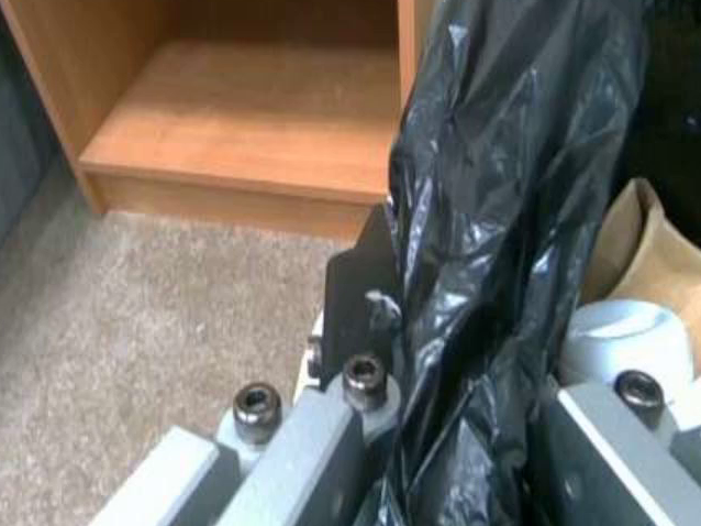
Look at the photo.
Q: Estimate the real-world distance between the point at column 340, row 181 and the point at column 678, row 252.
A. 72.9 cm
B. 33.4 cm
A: B. 33.4 cm
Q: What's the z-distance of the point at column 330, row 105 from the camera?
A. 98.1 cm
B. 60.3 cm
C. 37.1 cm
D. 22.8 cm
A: B. 60.3 cm
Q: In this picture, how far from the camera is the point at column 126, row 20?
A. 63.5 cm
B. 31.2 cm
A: A. 63.5 cm
